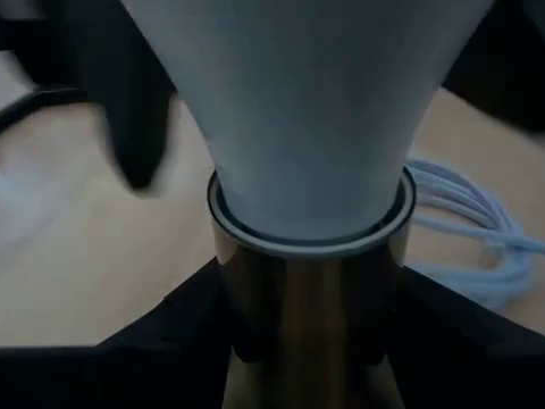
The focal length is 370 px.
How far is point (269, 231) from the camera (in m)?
0.064
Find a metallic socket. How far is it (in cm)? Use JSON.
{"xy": [310, 290], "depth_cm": 6.6}
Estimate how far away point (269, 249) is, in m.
0.063
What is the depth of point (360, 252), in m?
0.062
